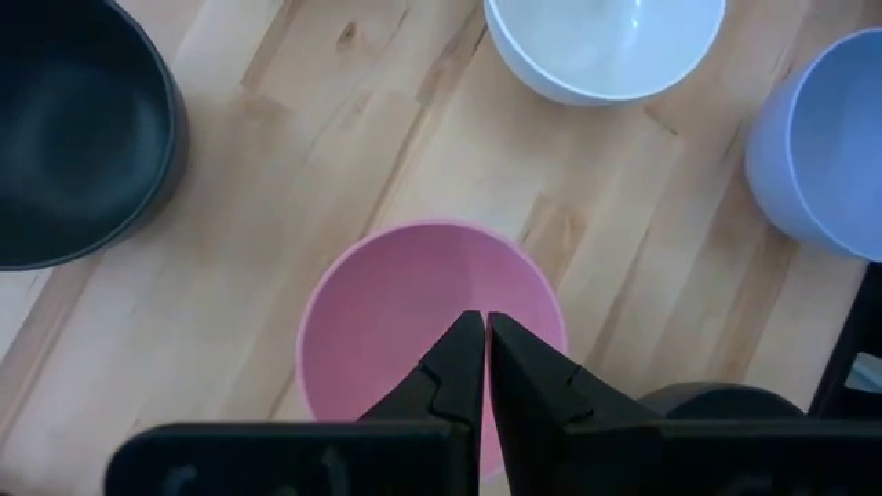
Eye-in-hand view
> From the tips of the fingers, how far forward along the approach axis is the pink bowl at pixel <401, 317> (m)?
About 0.179 m
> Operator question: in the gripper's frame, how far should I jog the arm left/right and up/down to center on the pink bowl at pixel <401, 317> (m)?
Left 0.041 m, down 0.092 m
